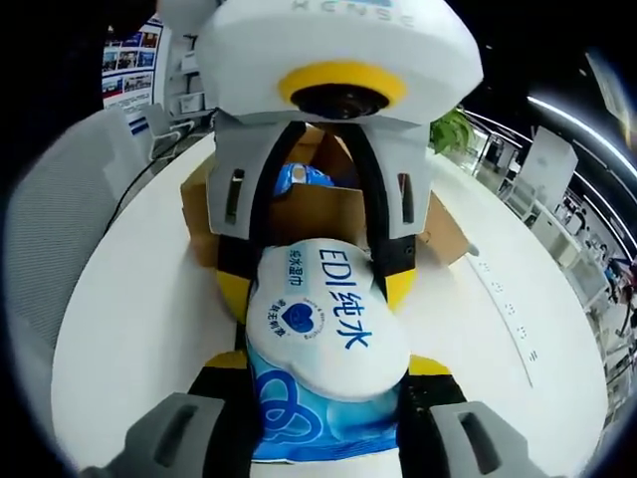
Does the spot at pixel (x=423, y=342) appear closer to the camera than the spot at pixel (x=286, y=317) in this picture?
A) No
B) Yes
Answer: A
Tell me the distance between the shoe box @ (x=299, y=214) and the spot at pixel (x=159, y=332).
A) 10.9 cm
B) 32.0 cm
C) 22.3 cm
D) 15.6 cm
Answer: D
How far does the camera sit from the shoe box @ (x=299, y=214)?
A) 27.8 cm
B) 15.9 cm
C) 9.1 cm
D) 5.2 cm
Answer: B
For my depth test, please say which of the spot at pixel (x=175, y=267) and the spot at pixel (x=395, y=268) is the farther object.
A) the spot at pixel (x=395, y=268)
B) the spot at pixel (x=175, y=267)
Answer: B
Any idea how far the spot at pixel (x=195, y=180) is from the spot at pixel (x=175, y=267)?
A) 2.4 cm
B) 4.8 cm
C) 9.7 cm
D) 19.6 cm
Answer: C
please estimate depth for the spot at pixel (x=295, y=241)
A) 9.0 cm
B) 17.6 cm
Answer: B
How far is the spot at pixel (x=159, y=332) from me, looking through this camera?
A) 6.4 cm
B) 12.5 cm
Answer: B
